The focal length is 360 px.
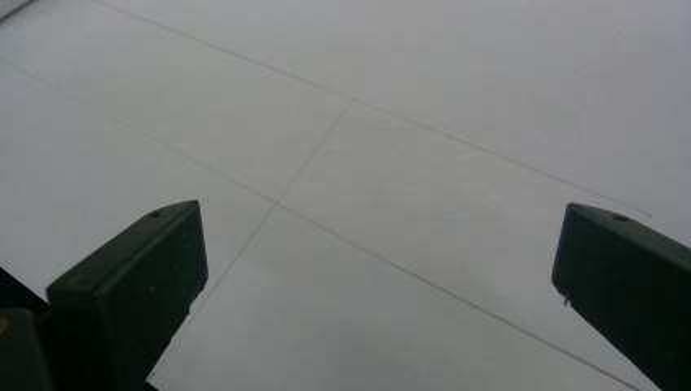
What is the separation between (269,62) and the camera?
0.269m

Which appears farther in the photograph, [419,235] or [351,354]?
[419,235]

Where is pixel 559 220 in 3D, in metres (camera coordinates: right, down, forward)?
(0.118, 0.014, 0.194)

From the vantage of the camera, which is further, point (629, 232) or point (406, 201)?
point (406, 201)

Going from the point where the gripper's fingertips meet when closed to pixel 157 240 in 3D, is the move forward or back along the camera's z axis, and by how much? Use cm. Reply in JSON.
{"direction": "back", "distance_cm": 4.3}

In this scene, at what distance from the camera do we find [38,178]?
230 mm

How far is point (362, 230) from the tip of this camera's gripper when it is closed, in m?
0.088

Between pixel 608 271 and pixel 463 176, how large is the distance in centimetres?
14.1

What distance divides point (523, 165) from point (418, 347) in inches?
4.92

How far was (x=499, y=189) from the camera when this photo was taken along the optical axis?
0.206 meters

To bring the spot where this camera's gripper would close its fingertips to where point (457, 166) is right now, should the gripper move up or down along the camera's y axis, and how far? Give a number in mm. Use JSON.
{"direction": "up", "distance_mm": 24}

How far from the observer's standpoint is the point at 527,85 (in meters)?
0.243

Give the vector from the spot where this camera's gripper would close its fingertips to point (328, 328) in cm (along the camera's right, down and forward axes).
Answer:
(-1.7, 6.0, 6.4)

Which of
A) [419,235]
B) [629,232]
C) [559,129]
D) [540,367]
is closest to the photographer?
[629,232]

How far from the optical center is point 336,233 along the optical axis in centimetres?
19.9

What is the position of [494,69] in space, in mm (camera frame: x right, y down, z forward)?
(107, -90, 252)

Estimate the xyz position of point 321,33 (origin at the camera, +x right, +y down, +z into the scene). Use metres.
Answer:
(-0.018, -0.129, 0.281)

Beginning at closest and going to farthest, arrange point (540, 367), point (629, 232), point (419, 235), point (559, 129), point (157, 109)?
1. point (629, 232)
2. point (540, 367)
3. point (419, 235)
4. point (559, 129)
5. point (157, 109)

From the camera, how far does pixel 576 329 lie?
0.552ft

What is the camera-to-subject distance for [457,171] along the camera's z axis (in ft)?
0.701

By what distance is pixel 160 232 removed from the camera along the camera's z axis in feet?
0.234

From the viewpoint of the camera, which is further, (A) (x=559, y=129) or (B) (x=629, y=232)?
(A) (x=559, y=129)

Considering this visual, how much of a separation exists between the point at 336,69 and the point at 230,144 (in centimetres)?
9.5

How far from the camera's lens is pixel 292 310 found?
0.594 ft

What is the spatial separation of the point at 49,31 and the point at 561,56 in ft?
1.360

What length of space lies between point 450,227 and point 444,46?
148 millimetres

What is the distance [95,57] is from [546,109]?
13.48 inches
